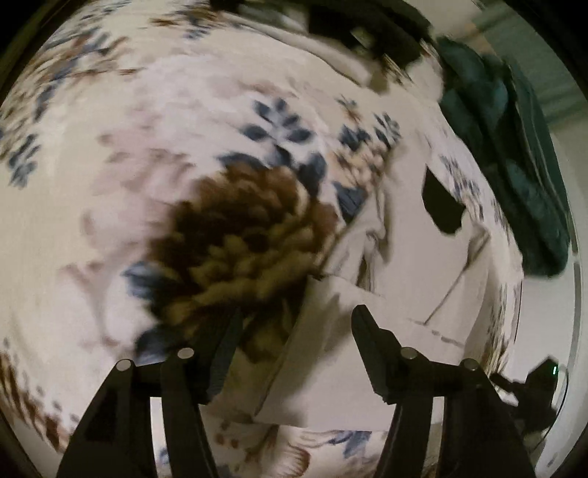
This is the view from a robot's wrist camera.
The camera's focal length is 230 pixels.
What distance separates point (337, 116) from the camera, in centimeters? 25.1
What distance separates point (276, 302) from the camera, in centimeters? 17.9
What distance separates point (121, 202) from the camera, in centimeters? 13.6
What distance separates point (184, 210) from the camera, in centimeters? 15.9
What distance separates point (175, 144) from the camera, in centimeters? 16.0
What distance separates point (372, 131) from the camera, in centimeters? 27.7
